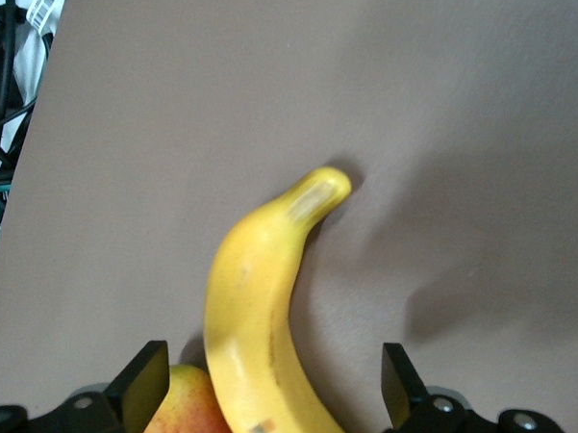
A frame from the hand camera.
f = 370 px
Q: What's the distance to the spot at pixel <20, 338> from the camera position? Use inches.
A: ~11 inches
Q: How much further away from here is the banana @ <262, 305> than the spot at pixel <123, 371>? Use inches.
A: ~1 inch
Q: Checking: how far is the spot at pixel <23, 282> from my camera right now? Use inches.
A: ~10 inches
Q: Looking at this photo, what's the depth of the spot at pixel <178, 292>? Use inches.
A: ~8 inches
